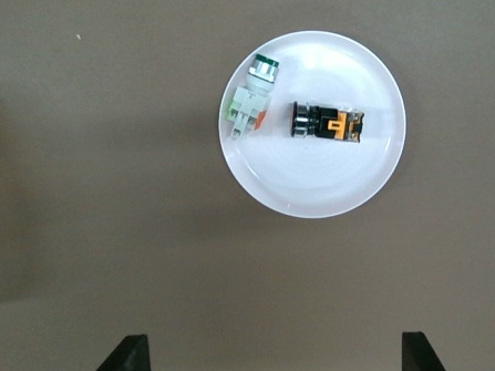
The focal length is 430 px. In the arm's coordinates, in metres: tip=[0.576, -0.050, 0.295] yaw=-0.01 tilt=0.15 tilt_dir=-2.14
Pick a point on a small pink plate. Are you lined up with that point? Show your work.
Small pink plate: at (312, 199)
Going straight down, the gripper lands at: (313, 174)
Error right in the image ≈ 0.000 m
Error up in the image ≈ -0.026 m
Image right, in the arm's axes = (cos(yaw), sin(yaw)) = (cos(-0.01), sin(-0.01)) = (1.000, -0.010)
Image up, in the arm's axes = (-sin(yaw), cos(yaw)) = (0.010, 1.000)
Move = error right · image right + error up · image up = 0.000 · (1.000, -0.010) + (-0.026) · (0.010, 1.000) = (0.000, -0.026) m
Target = tip + move = (0.576, -0.050) + (0.000, -0.026) = (0.576, -0.076) m
Distance to move = √(0.000² + (-0.026)²) = 0.026 m
Lined up (within 0.02 m)? 0.026 ≥ 0.02, so no
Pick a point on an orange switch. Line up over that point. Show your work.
Orange switch: at (327, 123)
Going straight down, the gripper lands at: (313, 174)
Error right in the image ≈ 0.015 m
Error up in the image ≈ 0.057 m
Image right, in the arm's axes = (cos(yaw), sin(yaw)) = (cos(-0.01), sin(-0.01)) = (1.000, -0.010)
Image up, in the arm's axes = (-sin(yaw), cos(yaw)) = (0.010, 1.000)
Move = error right · image right + error up · image up = 0.015 · (1.000, -0.010) + 0.057 · (0.010, 1.000) = (0.016, 0.057) m
Target = tip + move = (0.576, -0.050) + (0.016, 0.057) = (0.592, 0.007) m
Distance to move = √(0.016² + 0.057²) = 0.059 m
Lined up before the move (within 0.02 m)? 0.059 ≥ 0.02, so no
